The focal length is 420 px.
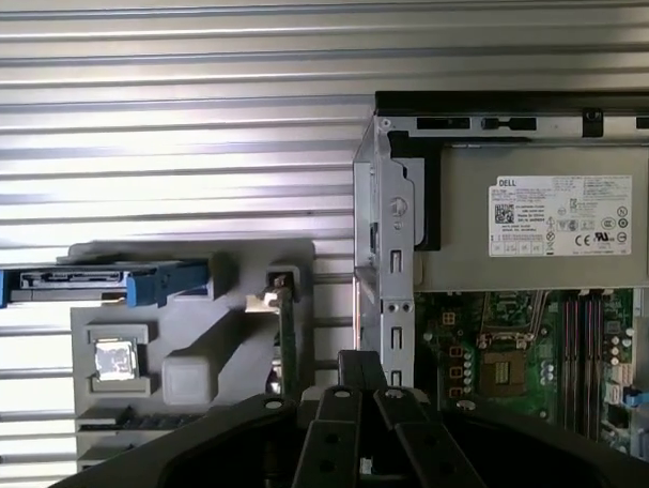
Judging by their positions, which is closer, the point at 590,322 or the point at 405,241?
the point at 405,241

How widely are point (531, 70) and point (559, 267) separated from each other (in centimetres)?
23.0

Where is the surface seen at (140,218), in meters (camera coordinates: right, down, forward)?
(-0.165, -0.022, 0.379)

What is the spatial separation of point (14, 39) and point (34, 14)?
0.028 meters

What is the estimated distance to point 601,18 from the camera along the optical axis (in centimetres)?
36.9

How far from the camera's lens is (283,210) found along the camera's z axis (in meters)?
0.378

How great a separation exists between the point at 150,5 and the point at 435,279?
34.5cm

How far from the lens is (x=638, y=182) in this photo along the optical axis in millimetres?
222

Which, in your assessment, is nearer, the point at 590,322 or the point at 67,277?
the point at 67,277

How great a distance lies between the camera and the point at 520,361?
0.368 m

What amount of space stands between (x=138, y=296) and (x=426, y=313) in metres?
0.239

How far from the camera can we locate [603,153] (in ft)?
0.725

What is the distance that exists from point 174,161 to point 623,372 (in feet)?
1.426

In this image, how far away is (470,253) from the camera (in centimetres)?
22.2

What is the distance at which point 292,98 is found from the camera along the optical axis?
1.227 feet

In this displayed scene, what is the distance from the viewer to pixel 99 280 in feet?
0.739

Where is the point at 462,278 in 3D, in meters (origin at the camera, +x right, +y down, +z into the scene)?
(0.073, 0.018, 0.223)

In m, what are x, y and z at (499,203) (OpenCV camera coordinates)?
(0.093, -0.021, 0.222)

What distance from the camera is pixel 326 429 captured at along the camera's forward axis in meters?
0.096

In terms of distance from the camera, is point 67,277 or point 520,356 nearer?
point 67,277

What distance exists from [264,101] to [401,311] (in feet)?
0.813
